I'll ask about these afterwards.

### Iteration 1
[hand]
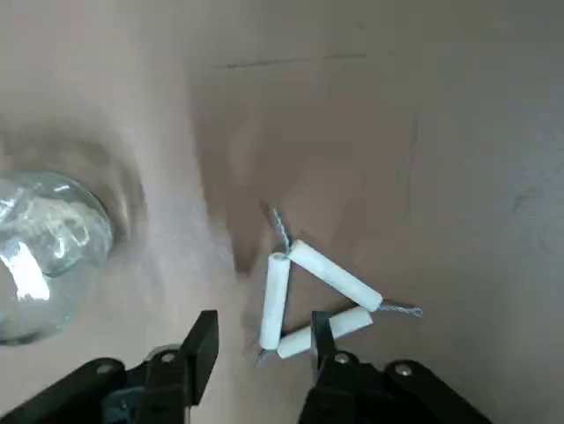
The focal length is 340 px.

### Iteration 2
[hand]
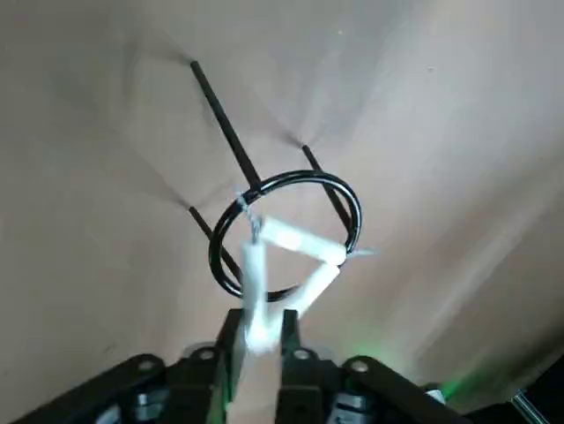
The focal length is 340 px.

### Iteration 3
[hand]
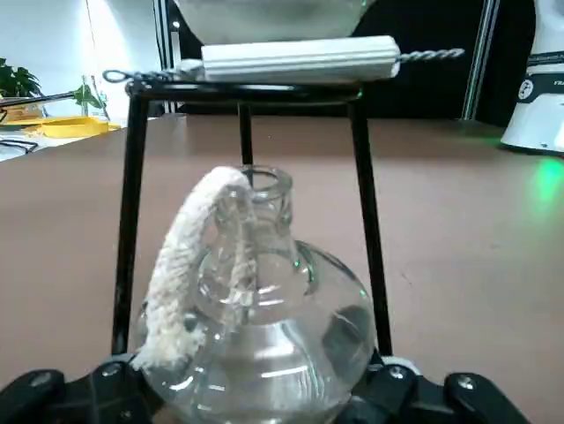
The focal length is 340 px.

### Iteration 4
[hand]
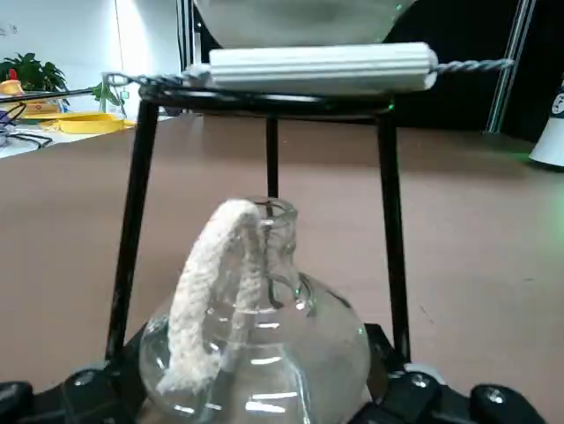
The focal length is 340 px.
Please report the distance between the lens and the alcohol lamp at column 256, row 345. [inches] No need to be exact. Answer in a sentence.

In this image, the depth of the alcohol lamp at column 256, row 345 is roughly 5 inches.

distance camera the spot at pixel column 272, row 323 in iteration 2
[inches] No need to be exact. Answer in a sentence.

From where the picture was taken, the spot at pixel column 272, row 323 in iteration 2 is about 6 inches away.

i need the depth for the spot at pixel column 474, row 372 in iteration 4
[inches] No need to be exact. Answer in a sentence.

The z-distance from the camera to the spot at pixel column 474, row 372 in iteration 4 is 7 inches.

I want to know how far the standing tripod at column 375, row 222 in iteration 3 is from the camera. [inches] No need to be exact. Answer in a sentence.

The photo places the standing tripod at column 375, row 222 in iteration 3 at a depth of 5 inches.

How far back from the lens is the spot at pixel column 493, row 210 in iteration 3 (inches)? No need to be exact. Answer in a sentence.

The distance between the lens and the spot at pixel column 493, row 210 in iteration 3 is 15 inches.

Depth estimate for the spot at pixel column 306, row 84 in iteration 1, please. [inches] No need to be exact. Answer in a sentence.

The range from the camera to the spot at pixel column 306, row 84 in iteration 1 is 6 inches.

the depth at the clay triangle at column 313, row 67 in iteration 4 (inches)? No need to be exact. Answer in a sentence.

The clay triangle at column 313, row 67 in iteration 4 sits 4 inches from the camera.

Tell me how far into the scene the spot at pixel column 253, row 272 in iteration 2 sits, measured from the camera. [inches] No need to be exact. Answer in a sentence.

The estimated depth of the spot at pixel column 253, row 272 in iteration 2 from the camera is 6 inches.

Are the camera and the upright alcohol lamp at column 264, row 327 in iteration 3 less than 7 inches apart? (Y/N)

Y

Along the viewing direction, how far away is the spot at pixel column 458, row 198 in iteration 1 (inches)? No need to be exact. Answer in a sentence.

The spot at pixel column 458, row 198 in iteration 1 lies at roughly 7 inches from the camera.

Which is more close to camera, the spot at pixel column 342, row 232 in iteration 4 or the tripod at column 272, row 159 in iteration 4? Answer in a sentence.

The spot at pixel column 342, row 232 in iteration 4 and the tripod at column 272, row 159 in iteration 4 differ in depth, and the closer of them is the tripod at column 272, row 159 in iteration 4.

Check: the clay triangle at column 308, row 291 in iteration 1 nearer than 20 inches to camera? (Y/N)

Y

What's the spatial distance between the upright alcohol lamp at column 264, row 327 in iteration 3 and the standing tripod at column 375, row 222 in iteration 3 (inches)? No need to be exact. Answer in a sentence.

distance from the upright alcohol lamp at column 264, row 327 in iteration 3 to the standing tripod at column 375, row 222 in iteration 3 is roughly 2 inches

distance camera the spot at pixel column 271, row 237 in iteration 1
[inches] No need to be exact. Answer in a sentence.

The camera is separated from the spot at pixel column 271, row 237 in iteration 1 by 7 inches.

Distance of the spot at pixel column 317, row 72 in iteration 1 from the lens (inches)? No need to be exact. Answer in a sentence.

Relative to the camera, the spot at pixel column 317, row 72 in iteration 1 sits at a depth of 6 inches.

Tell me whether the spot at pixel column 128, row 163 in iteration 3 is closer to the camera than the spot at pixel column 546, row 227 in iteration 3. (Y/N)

Y

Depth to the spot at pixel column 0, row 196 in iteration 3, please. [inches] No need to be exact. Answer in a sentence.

Seen from the camera, the spot at pixel column 0, row 196 in iteration 3 lies at a depth of 15 inches.

